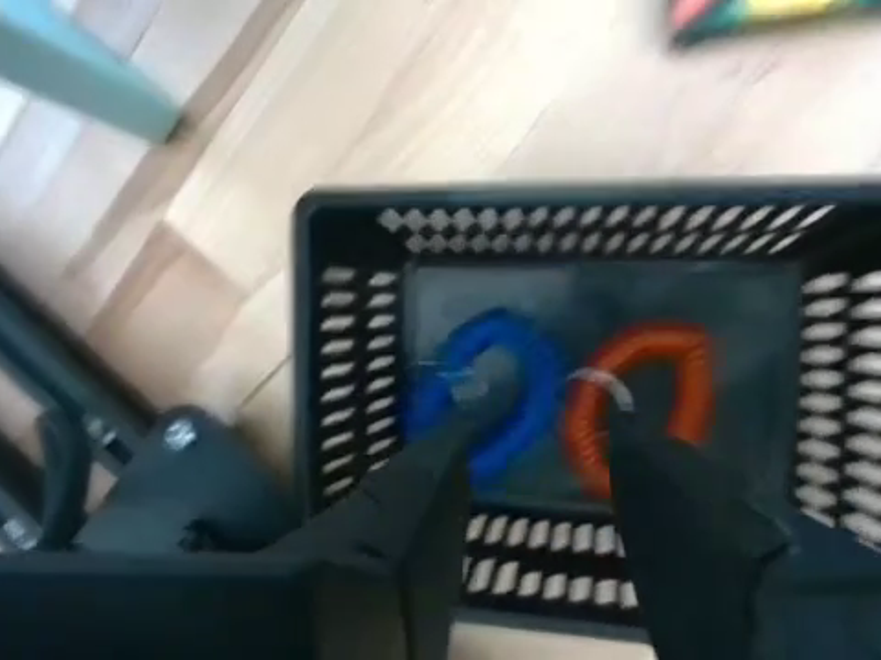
Operator: what's the in-plane offset to the black basket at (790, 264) from the tool tip's line
Measure in centimeters.
Robot: 8.8 centimeters to the right, 1.2 centimeters up.
Operator: Left or right of the gripper: the orange coil at (674, 341)?
Robot: Right.
Operator: What's the horizontal offset of the blue coil at (496, 329) from the tool tip in this view? Measure in centimeters.
Robot: 0.6 centimeters to the left.
Operator: Along the gripper's pointing direction, how far is the fingertip plane from the orange coil at (674, 341)? Measure in centimeters.
Robot: Roughly 8.0 centimeters.
Operator: how far do I still have to push forward to be even with the blue coil at (496, 329)
Measure in centimeters.
Robot: Roughly 9.4 centimeters.
